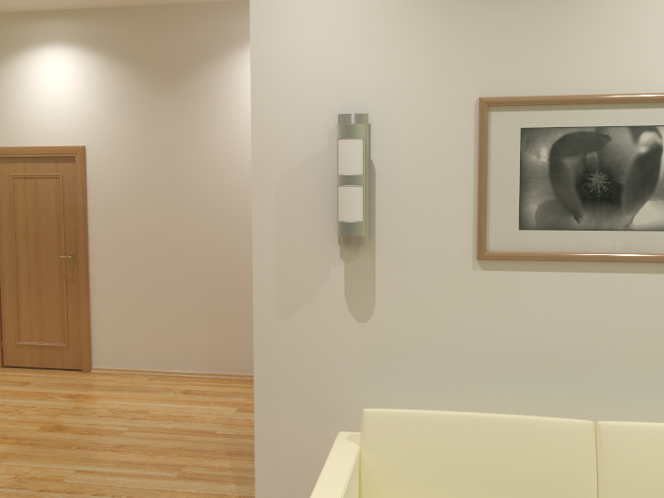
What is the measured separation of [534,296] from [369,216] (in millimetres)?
792

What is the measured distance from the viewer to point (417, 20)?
11.0 ft

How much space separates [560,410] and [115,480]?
274 cm

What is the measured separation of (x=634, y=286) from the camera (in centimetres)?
334

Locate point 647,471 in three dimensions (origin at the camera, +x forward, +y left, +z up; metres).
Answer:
(3.02, -1.20, -0.84)

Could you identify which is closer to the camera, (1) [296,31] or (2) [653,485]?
(2) [653,485]

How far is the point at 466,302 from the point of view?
11.3 ft

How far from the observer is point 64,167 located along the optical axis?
23.2 feet

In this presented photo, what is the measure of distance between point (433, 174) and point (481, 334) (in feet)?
2.40

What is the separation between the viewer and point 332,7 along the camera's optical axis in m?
3.41

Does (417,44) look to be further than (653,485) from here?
Yes

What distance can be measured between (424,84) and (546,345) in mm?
1242

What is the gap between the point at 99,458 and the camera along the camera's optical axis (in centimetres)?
505

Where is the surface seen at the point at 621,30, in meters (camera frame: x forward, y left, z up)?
(3.24, -1.19, 0.90)

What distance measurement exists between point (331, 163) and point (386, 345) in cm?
85

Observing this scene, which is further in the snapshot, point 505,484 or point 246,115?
point 246,115

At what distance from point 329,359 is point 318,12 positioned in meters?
1.56

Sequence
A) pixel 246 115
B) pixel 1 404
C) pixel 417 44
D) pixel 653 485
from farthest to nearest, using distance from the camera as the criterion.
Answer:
1. pixel 246 115
2. pixel 1 404
3. pixel 417 44
4. pixel 653 485

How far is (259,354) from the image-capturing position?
142 inches

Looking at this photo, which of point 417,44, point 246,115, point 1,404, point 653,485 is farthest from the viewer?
point 246,115

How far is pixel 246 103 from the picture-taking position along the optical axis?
6.76 m

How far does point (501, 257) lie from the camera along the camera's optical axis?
3384mm

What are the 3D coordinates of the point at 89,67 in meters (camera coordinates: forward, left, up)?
(6.95, 2.20, 1.65)
